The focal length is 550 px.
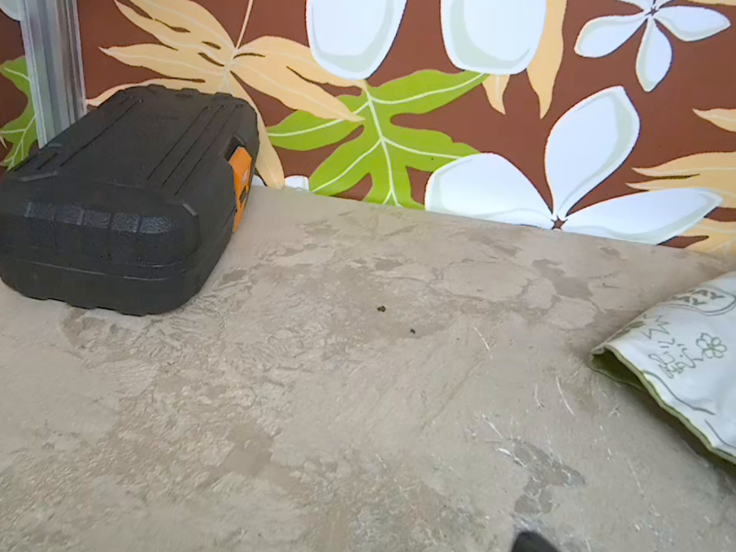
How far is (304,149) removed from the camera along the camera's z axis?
0.52 m

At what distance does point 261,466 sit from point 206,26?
369mm

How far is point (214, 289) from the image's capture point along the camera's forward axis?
354mm

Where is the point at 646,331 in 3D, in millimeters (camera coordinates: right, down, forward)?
(146, 28, 352)

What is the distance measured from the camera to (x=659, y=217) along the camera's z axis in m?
0.54

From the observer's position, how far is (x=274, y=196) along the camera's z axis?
476mm

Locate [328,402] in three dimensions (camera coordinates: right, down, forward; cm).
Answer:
(-2.4, 6.2, 29.6)

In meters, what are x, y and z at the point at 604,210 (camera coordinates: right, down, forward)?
(0.195, -0.055, 0.542)

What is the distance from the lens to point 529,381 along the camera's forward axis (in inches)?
13.43

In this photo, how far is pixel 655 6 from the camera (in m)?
0.46

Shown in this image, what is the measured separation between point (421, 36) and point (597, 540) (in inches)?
14.04

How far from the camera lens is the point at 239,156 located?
1.278 ft

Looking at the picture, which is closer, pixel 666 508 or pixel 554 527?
pixel 554 527

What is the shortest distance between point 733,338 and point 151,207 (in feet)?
1.08

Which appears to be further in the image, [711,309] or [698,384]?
[711,309]

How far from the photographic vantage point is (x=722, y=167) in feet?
1.71

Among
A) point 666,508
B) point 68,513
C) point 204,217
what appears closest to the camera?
point 68,513

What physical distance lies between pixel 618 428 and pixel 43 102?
0.51 m

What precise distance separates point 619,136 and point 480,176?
10.7cm

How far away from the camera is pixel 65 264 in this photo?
0.939ft

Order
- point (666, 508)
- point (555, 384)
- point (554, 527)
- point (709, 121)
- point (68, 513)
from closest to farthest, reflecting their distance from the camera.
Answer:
point (68, 513), point (554, 527), point (666, 508), point (555, 384), point (709, 121)

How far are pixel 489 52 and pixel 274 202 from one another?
0.682ft
